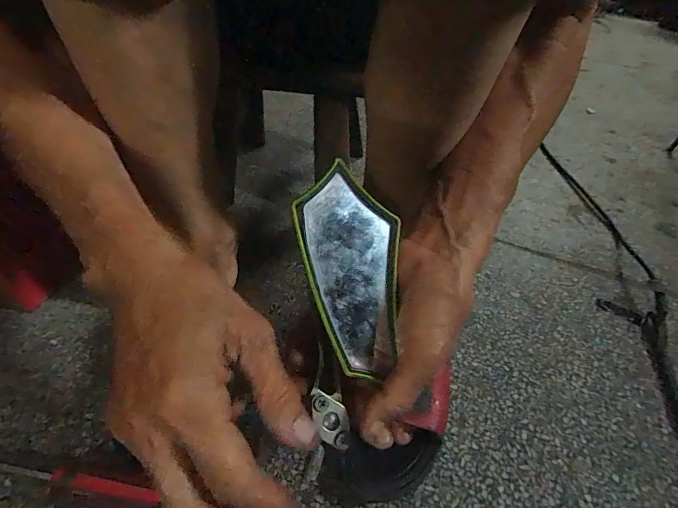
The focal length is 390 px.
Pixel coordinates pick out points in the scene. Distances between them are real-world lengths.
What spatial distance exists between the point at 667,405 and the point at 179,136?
48.1 centimetres

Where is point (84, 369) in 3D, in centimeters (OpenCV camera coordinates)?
(-22.9, 10.5, 35.2)

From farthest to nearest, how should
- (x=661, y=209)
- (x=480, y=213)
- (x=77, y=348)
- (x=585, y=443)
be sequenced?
(x=661, y=209)
(x=77, y=348)
(x=585, y=443)
(x=480, y=213)

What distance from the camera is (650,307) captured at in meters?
0.43

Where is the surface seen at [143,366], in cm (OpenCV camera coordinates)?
(-8.5, 4.9, 17.0)

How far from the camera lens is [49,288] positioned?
15.97 inches

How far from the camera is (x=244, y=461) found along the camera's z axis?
0.16 meters

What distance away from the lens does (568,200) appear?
1.987ft

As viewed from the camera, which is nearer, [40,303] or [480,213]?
[480,213]

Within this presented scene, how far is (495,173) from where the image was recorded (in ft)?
0.83

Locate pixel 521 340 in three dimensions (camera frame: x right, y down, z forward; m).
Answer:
(0.195, 0.092, 0.403)

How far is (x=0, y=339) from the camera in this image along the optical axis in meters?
0.37

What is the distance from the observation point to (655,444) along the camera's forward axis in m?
0.33

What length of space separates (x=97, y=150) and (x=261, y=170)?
38.4 cm

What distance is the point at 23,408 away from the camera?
0.33m

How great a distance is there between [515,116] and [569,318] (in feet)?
0.91

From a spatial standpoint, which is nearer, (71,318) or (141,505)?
(141,505)

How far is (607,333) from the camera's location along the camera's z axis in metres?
0.41

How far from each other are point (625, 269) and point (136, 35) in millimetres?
565

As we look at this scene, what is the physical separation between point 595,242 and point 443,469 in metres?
0.40

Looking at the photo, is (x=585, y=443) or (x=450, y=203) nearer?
(x=450, y=203)

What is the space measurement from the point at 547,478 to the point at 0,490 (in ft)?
1.36

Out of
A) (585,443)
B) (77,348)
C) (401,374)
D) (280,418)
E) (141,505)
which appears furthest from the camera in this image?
(77,348)
